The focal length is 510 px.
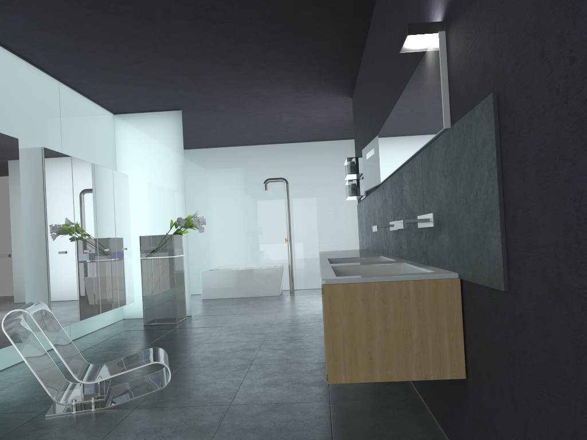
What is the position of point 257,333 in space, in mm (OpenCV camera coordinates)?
(-509, 1450, 7217)

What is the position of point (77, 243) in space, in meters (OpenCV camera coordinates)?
(-2.91, 0.17, 6.83)

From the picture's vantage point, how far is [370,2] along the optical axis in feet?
17.8

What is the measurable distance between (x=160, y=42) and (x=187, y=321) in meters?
4.58

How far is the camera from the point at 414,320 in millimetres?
2693

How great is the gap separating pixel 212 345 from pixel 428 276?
4.37 m

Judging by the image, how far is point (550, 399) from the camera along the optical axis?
5.60 ft

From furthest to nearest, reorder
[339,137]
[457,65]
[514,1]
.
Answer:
[339,137] → [457,65] → [514,1]

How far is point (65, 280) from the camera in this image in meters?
6.47

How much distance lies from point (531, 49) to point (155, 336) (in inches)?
265

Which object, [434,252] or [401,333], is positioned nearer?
[401,333]

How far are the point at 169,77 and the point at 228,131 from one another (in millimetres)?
3899

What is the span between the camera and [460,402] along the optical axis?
286 cm

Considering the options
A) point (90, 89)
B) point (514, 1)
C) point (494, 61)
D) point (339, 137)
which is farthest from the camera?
point (339, 137)

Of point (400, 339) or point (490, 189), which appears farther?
point (400, 339)

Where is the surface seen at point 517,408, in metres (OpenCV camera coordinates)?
(0.88, 0.70, 2.01)

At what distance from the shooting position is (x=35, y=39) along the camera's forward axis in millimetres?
5925

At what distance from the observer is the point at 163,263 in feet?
27.8

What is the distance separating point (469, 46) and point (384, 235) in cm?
335

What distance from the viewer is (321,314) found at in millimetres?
8613

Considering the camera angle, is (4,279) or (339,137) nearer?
(4,279)

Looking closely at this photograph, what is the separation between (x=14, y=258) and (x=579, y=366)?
17.9 feet

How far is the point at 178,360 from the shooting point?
18.9 ft
